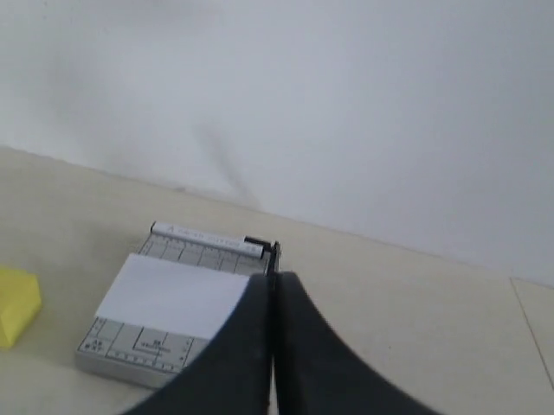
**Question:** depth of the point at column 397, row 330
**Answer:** The camera is 23.3 inches from the point at column 397, row 330.

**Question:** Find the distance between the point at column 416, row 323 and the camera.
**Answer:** About 23.9 inches from the camera.

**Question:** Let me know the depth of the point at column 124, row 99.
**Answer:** 27.4 inches.

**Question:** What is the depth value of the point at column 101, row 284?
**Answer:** About 22.4 inches from the camera.

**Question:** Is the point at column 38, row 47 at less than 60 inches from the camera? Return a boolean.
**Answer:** true

